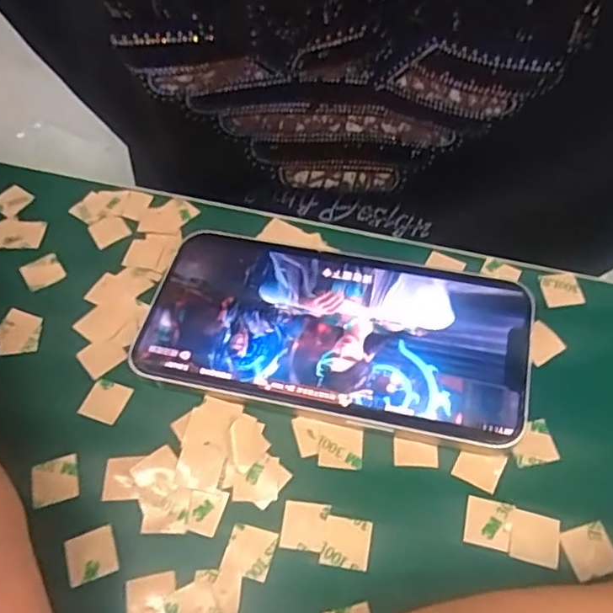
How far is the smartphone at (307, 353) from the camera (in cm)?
23.4
